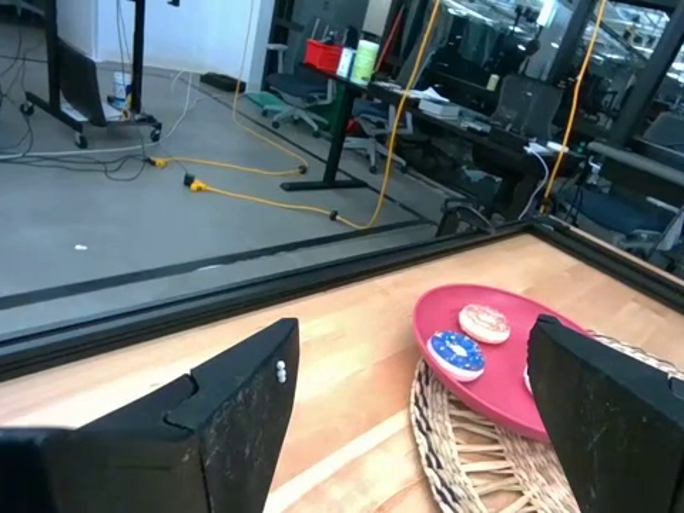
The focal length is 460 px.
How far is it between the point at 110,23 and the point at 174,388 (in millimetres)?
4081

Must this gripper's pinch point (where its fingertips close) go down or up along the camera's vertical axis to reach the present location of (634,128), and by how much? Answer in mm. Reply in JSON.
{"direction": "up", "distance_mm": 322}

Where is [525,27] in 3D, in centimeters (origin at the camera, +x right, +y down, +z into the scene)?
(139.9, -174.5, 342.2)

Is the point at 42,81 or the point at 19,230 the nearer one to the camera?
the point at 19,230

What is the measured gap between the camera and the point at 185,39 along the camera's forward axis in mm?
4416

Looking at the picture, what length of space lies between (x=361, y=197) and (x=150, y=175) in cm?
137.5

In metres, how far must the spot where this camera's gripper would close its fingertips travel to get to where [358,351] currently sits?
0.282

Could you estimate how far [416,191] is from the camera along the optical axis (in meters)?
3.564

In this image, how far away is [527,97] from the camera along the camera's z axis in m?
2.910

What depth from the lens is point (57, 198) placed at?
224.3 centimetres

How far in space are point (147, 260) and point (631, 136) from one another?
1.784 meters

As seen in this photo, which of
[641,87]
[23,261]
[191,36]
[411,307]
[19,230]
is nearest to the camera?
[411,307]

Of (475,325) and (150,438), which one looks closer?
(150,438)

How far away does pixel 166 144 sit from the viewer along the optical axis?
3.228 metres

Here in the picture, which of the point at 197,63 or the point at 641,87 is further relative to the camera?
the point at 197,63

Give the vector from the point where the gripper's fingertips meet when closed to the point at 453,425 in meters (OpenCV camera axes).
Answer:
(0.064, 0.102, 0.219)

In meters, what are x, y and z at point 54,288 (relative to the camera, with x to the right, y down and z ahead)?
(-0.994, 0.112, 1.659)

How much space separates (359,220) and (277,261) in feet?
2.843

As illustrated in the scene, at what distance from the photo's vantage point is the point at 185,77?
15.318 ft

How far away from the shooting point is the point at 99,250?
1952 mm

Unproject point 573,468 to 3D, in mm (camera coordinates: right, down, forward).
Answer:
(43, 39, 82)

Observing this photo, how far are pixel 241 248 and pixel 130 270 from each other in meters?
0.525

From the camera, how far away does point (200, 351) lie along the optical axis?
1.113ft

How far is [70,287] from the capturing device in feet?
5.475

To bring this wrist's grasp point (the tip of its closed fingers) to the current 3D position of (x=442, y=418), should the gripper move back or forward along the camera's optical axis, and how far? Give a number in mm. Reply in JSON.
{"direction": "forward", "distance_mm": 222}

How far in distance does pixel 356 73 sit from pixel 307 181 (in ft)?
3.066

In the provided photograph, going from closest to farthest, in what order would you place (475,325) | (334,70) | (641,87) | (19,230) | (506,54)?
(475,325)
(641,87)
(19,230)
(334,70)
(506,54)
